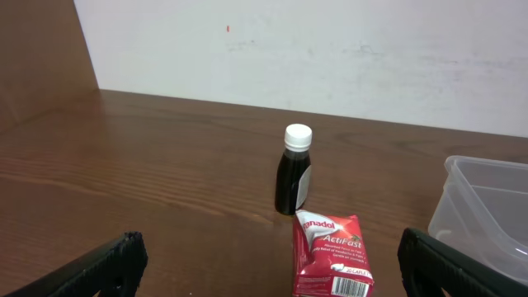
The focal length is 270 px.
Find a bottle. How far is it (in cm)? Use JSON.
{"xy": [294, 170], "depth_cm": 30.9}
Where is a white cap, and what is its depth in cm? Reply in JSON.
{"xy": [298, 137], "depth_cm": 29.1}
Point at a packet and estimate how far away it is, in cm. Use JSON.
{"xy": [331, 261], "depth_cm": 24.0}
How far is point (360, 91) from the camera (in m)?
0.57
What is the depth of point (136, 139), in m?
0.49
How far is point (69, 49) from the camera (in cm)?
60.8
